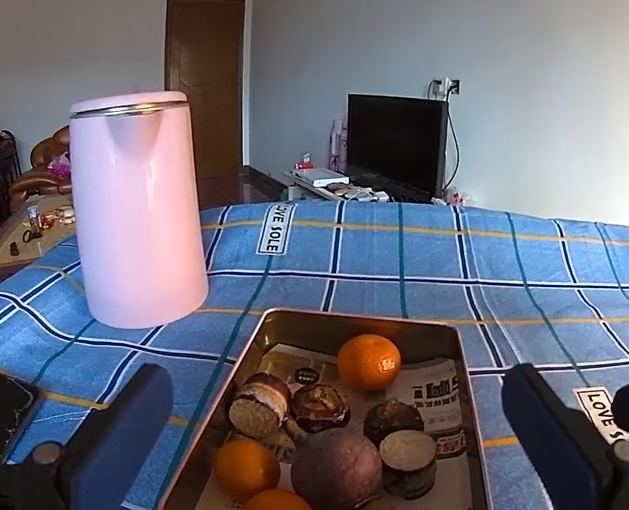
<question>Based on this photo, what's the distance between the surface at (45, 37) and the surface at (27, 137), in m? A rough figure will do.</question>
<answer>1.04m.</answer>
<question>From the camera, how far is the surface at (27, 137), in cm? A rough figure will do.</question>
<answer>316cm.</answer>
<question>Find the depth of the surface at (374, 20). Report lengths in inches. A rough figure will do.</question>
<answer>82in.</answer>
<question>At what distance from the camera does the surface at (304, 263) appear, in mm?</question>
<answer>470mm.</answer>
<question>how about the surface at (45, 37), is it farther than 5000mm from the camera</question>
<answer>Nope.</answer>
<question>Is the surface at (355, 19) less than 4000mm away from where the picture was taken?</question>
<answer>Yep.</answer>
